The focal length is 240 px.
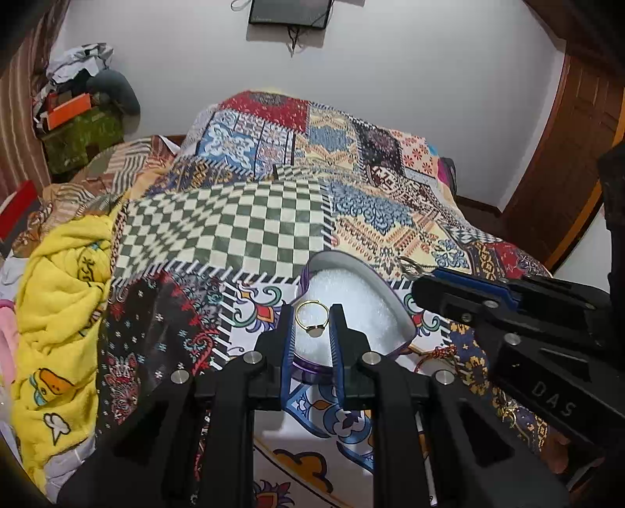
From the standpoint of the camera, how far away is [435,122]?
4.149 feet

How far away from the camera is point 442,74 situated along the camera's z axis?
100.4cm

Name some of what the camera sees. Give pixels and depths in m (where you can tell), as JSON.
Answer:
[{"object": "heart-shaped box", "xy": [385, 291], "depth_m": 0.182}, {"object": "quilted bed", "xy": [219, 227], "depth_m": 0.207}, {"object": "gold ring", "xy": [311, 319]}]

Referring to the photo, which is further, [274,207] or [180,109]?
[180,109]

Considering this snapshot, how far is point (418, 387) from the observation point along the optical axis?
64 millimetres

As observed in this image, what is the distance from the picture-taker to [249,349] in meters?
0.152

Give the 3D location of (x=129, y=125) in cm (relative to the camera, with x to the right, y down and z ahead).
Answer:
(-121.0, -83.6, 106.5)

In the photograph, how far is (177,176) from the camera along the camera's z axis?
1.188ft

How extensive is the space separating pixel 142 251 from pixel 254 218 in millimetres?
130

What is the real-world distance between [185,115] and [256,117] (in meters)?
1.019

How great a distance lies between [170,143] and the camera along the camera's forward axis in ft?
2.260

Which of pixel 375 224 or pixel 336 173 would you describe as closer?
pixel 375 224

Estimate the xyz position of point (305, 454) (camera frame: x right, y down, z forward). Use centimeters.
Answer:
(-0.5, 11.9, 10.4)

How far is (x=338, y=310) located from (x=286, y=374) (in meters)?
0.045

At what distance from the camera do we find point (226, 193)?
0.826 feet

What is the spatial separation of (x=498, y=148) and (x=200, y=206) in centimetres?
208.8

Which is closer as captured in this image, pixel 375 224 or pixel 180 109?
pixel 375 224

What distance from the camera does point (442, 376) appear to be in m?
0.063
